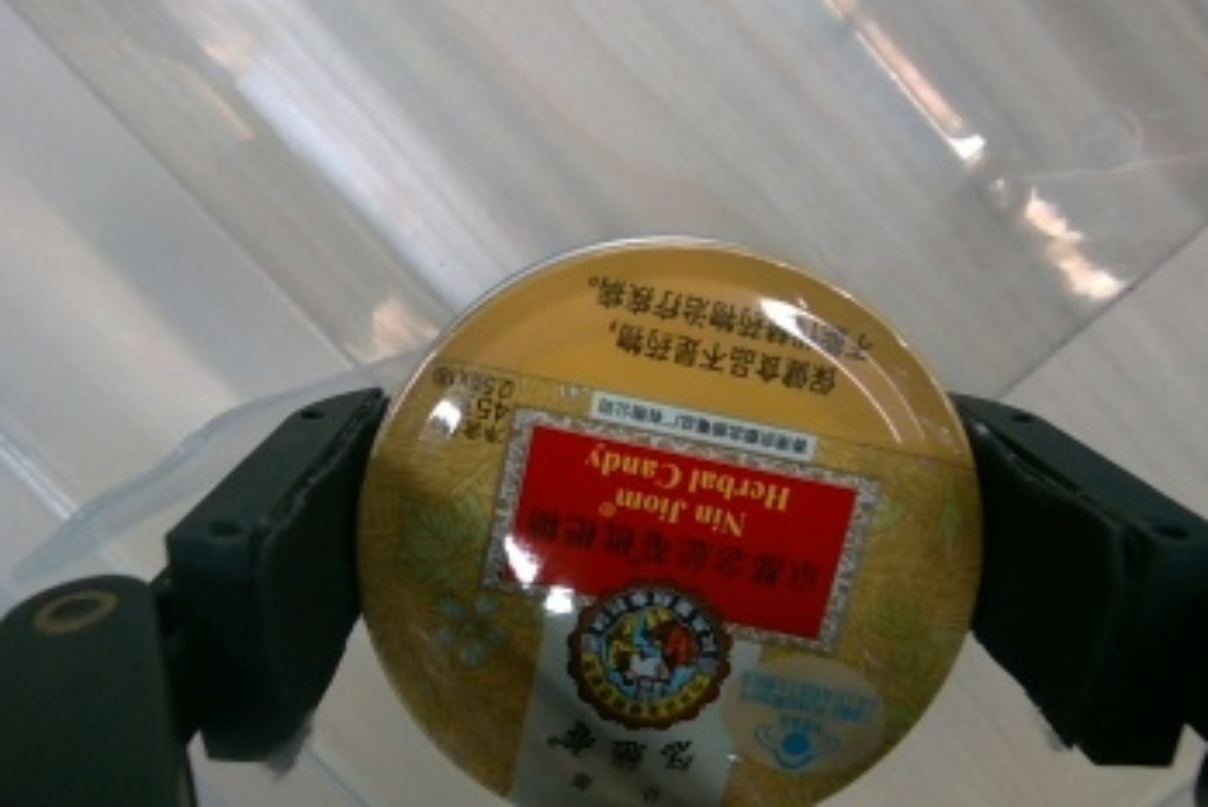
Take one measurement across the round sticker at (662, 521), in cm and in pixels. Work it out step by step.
Physical size ≈ 6.0 cm
Opposite edges: (361, 521), (977, 521)
Size in pixels = 977 − 361 = 616 px
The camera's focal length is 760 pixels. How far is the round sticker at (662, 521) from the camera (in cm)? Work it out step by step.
Depth = focal length × physical size ÷ size in pixels = 760 × 6.0 ÷ 616 = 7.4 cm
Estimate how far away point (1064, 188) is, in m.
0.156
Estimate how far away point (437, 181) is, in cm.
16.1
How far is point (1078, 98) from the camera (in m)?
0.154
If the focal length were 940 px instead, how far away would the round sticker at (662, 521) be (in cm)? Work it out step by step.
Depth = focal length × physical size ÷ size in pixels = 940 × 6.0 ÷ 616 = 9.2 cm
